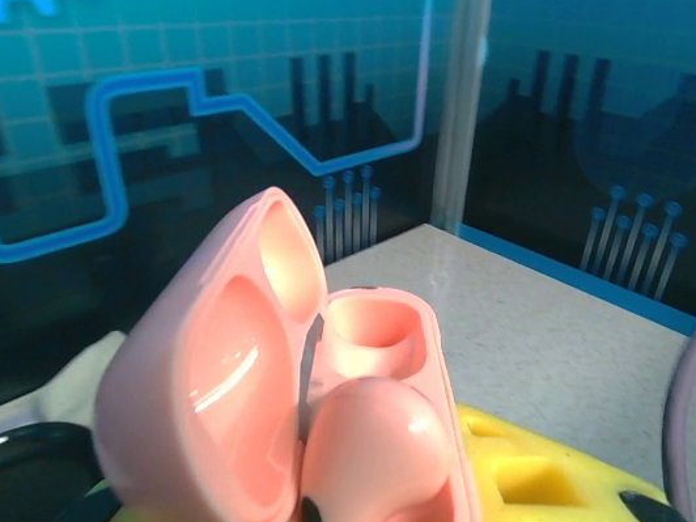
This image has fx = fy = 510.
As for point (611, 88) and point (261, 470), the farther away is point (611, 88).
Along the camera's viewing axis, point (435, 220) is 0.91 metres out.
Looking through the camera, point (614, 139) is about 0.67 metres away.
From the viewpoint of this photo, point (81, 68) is 0.46 metres away.
